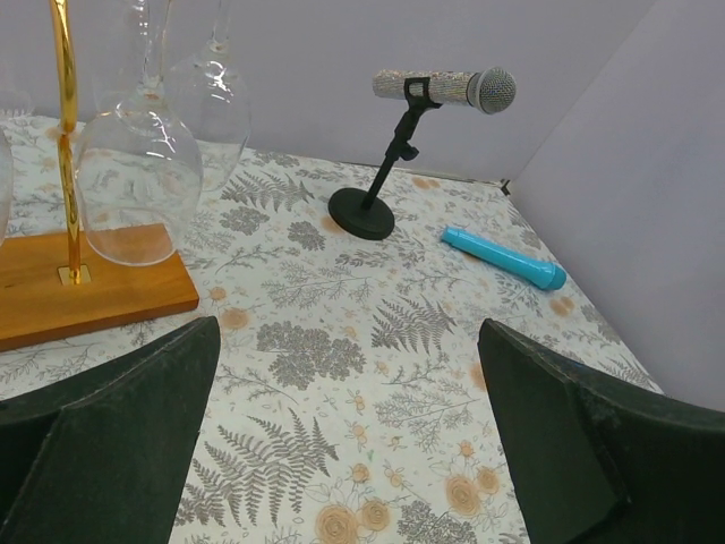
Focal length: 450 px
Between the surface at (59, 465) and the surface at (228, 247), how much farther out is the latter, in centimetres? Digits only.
50.2
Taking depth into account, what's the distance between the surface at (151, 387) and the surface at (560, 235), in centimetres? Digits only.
101.3
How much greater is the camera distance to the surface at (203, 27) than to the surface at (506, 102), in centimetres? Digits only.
9.8
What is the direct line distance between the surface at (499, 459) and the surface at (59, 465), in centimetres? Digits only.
52.4
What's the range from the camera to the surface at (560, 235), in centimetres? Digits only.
97.4
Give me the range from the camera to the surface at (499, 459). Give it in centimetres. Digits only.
51.1
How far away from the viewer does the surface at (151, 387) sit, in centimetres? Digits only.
10.1
